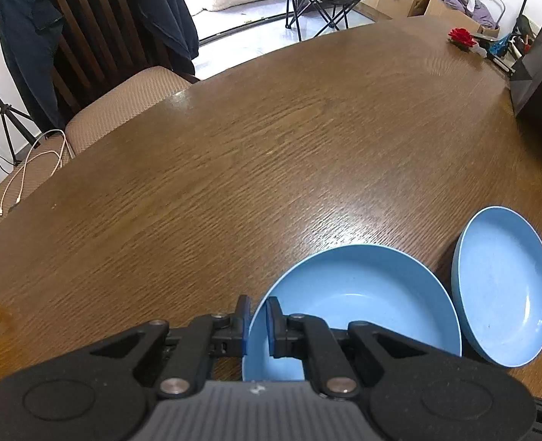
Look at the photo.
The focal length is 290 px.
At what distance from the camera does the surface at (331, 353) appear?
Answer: 7.4 cm.
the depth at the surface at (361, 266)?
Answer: 18.4 cm.
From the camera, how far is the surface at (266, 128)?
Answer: 26.6 cm.
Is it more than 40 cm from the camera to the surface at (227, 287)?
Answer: No.
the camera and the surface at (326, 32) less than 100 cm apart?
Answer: No.
